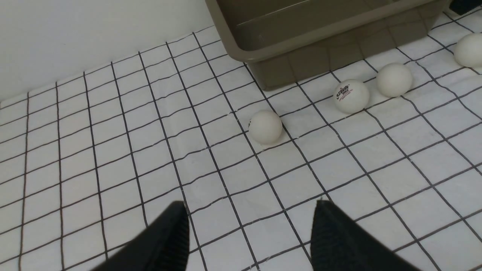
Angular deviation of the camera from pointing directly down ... 38 degrees
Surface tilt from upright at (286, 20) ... 90 degrees
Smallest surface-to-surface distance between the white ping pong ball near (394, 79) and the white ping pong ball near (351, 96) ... 2 cm
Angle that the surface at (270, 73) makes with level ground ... 75 degrees
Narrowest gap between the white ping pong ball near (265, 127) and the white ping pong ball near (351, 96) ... 7 cm
